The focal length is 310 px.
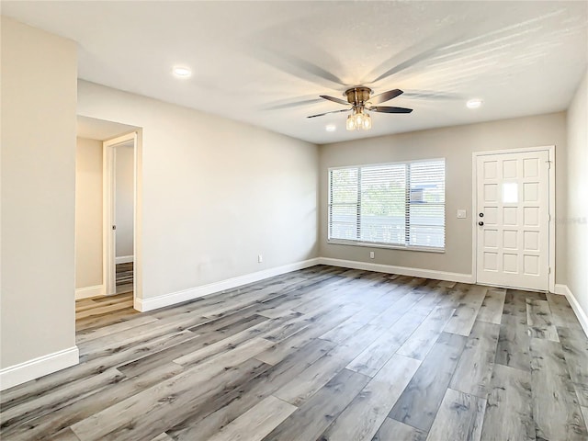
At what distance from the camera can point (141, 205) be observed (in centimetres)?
387

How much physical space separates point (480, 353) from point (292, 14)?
3.15m

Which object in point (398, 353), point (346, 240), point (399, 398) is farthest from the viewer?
point (346, 240)

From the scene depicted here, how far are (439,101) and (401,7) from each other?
2.23 m

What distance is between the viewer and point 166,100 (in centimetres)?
402

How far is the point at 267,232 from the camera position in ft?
18.5

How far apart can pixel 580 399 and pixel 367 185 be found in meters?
4.74

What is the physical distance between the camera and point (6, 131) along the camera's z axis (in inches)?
87.8

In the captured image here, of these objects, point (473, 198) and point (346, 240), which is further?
point (346, 240)

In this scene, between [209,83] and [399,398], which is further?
[209,83]

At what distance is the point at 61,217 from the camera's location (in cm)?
250

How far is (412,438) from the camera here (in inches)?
68.1

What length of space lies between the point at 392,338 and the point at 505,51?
2.79 meters

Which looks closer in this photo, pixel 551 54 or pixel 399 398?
pixel 399 398

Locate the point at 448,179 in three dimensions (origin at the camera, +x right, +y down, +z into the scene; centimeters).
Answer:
(269, -71, 545)

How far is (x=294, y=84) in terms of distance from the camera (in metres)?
3.46

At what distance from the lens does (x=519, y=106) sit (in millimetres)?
4230

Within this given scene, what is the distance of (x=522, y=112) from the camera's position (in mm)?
4531

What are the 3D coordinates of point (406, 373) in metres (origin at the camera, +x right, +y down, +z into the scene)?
(0.87, 1.18, 2.42)

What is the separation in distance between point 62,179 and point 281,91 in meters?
2.39

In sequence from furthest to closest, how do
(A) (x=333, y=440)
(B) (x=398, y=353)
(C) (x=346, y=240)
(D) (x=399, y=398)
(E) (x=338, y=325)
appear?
(C) (x=346, y=240) > (E) (x=338, y=325) > (B) (x=398, y=353) > (D) (x=399, y=398) > (A) (x=333, y=440)

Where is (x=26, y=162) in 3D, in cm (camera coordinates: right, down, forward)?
(-198, -43, 232)

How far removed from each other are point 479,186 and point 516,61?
2631mm
